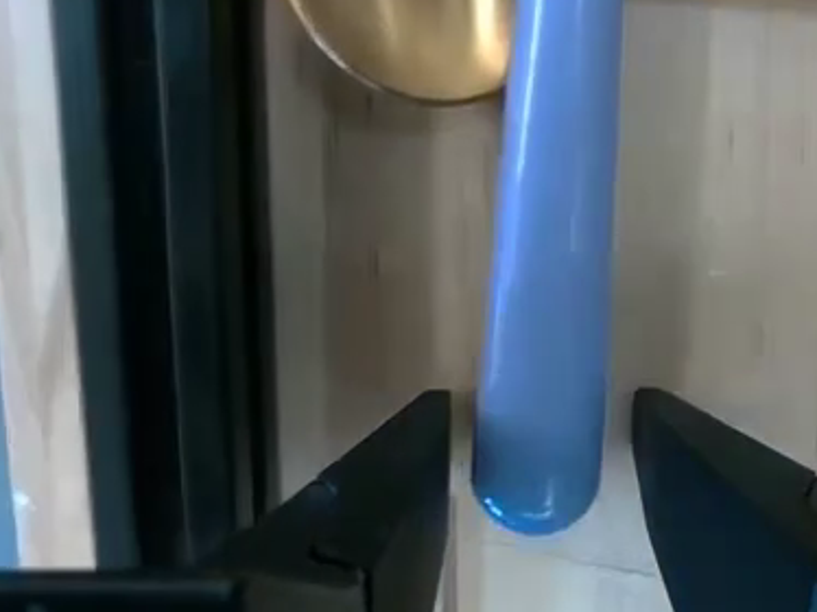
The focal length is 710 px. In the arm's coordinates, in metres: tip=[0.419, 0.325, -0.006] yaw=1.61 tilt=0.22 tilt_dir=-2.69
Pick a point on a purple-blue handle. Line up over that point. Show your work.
Purple-blue handle: at (547, 254)
Where the gripper would land: (550, 424)
Gap right in the picture ~ -0.001 m
Gap up in the picture ~ 0.028 m
Picture right, in the arm's axes = (cos(yaw), sin(yaw)) = (cos(1.61), sin(1.61)) = (-0.039, 0.999)
Picture up, in the arm's axes = (-sin(yaw), cos(yaw)) = (-0.999, -0.039)
Move = gap right * picture right + gap up * picture up = -0.001 * (-0.039, 0.999) + 0.028 * (-0.999, -0.039) = (-0.028, -0.002) m
Target = tip + move = (0.419, 0.325) + (-0.028, -0.002) = (0.391, 0.323) m
Length of the move = sqrt((-0.028)**2 + (-0.002)**2) = 0.028 m
Lined up to begin with (within 0.02 m)? 0.028 >= 0.02, so no
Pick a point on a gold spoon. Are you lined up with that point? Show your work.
Gold spoon: at (396, 1)
Where the gripper would land: (550, 424)
Gap right in the picture ~ -0.020 m
Gap up in the picture ~ 0.060 m
Picture right, in the arm's axes = (cos(yaw), sin(yaw)) = (cos(1.61), sin(1.61)) = (-0.039, 0.999)
Picture up, in the arm's axes = (-sin(yaw), cos(yaw)) = (-0.999, -0.039)
Move = gap right * picture right + gap up * picture up = -0.020 * (-0.039, 0.999) + 0.060 * (-0.999, -0.039) = (-0.059, -0.022) m
Target = tip + move = (0.419, 0.325) + (-0.059, -0.022) = (0.360, 0.303) m
Length of the move = sqrt((-0.059)**2 + (-0.022)**2) = 0.063 m
Lined up (within 0.02 m)? 0.063 >= 0.02, so no
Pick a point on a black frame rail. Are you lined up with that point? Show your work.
Black frame rail: at (178, 230)
Where the gripper would land: (550, 424)
Gap right in the picture ~ -0.049 m
Gap up in the picture ~ 0.031 m
Picture right, in the arm's axes = (cos(yaw), sin(yaw)) = (cos(1.61), sin(1.61)) = (-0.039, 0.999)
Picture up, in the arm's axes = (-sin(yaw), cos(yaw)) = (-0.999, -0.039)
Move = gap right * picture right + gap up * picture up = -0.049 * (-0.039, 0.999) + 0.031 * (-0.999, -0.039) = (-0.029, -0.050) m
Target = tip + move = (0.419, 0.325) + (-0.029, -0.050) = (0.390, 0.275) m
Length of the move = sqrt((-0.029)**2 + (-0.050)**2) = 0.058 m
Lined up (within 0.02 m)? 0.058 >= 0.02, so no
